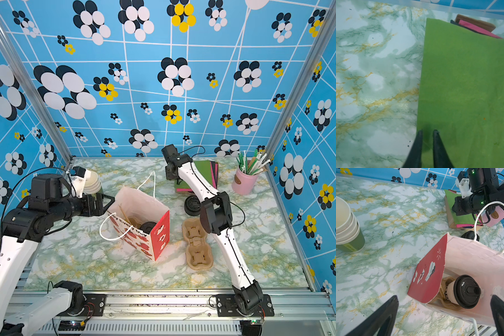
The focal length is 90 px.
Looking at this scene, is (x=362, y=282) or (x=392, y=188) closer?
(x=362, y=282)

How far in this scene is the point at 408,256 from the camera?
404mm

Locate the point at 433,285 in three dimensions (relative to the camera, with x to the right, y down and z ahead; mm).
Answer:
(22, 47, 146)

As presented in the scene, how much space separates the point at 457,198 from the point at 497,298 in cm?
35.3

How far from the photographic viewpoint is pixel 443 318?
1.173ft

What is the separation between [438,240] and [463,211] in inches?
6.62

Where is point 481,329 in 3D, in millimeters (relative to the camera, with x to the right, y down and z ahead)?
(258, 306, 363)

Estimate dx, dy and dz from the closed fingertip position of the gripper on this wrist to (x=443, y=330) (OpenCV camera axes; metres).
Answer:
(0.065, 0.220, 0.253)

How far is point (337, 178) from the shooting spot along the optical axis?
1.472 feet

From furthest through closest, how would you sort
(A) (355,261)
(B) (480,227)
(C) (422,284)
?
(B) (480,227)
(A) (355,261)
(C) (422,284)

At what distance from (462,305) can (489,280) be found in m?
0.111

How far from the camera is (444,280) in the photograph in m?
0.363

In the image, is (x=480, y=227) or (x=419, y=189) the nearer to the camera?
(x=480, y=227)

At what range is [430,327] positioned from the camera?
34.5cm

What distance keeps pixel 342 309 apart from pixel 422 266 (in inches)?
9.63

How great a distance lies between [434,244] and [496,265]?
274 mm

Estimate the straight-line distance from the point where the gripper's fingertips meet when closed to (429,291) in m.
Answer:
0.056

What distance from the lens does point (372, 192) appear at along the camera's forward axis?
0.460m

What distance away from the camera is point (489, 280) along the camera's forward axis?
0.252 metres

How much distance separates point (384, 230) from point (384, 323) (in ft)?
1.213

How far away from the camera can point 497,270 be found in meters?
0.224

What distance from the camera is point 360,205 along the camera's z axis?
43.2 cm

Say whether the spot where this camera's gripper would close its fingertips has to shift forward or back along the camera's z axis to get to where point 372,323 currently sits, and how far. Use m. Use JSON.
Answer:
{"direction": "back", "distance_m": 0.018}

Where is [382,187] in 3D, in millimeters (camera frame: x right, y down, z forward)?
(-167, -284, 478)

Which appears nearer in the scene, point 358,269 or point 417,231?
point 358,269

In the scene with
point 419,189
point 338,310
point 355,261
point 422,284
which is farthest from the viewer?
point 419,189

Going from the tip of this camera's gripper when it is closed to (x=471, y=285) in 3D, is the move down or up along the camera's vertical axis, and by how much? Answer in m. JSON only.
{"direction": "down", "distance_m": 0.051}
